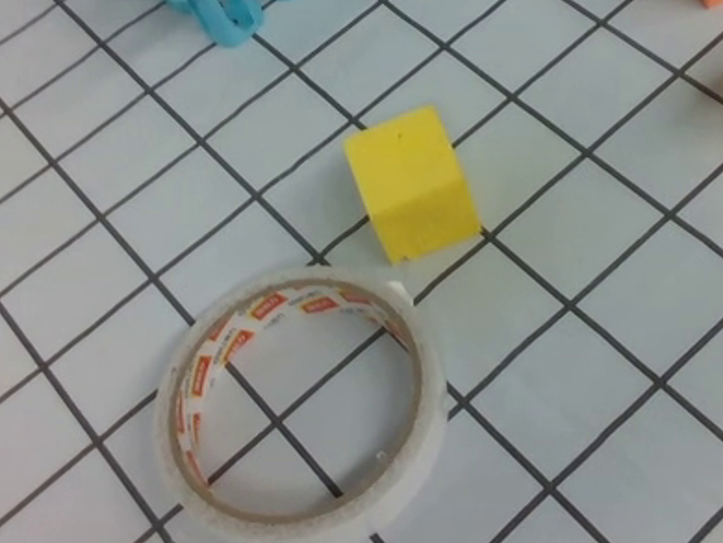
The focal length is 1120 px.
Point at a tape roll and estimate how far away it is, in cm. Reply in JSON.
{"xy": [323, 295], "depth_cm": 37.9}
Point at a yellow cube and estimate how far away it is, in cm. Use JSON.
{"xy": [406, 169], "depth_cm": 37.2}
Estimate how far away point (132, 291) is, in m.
0.408
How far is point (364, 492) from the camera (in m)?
0.329
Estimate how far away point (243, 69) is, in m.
0.463
